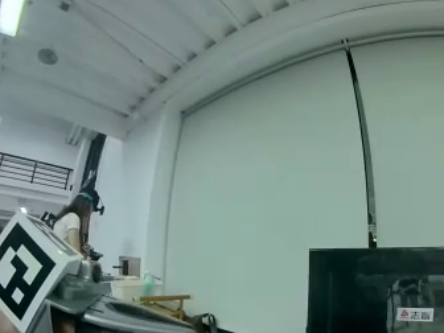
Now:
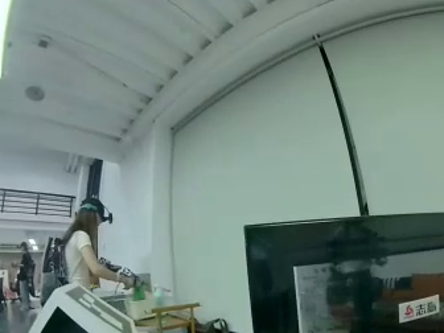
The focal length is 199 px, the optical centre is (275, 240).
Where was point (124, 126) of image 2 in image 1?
[134, 103]
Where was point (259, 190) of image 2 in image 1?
[267, 187]
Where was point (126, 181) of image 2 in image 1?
[127, 160]
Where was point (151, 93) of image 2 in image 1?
[166, 73]
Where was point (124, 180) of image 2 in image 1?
[126, 159]
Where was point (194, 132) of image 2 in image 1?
[206, 119]
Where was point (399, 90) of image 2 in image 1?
[421, 107]
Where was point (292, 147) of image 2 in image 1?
[307, 148]
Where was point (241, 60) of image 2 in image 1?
[264, 52]
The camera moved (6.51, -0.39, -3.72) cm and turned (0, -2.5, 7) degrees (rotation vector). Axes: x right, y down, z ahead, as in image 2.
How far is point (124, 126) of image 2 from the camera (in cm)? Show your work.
Same point in image 1: (134, 103)
Lens distortion: too large to triangulate
Depth by eye ~ 196.9 cm
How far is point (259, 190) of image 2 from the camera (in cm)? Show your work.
Same point in image 1: (267, 187)
Lens distortion: small
Without the rotation = (267, 187) rotated by (0, 2.5, -7) degrees = (269, 188)
Disparity in x = 269 - 259 = 10 px
Pixels from centre = 269 - 275 = -6 px
Depth = (focal length * move right - pixels from centre * move ahead) / disparity = (199 * 6.51 - (-6) * (-3.72)) / 10 = (1295.49 - 22.32) / 10 = 1273.17 / 10 = 127.3 cm
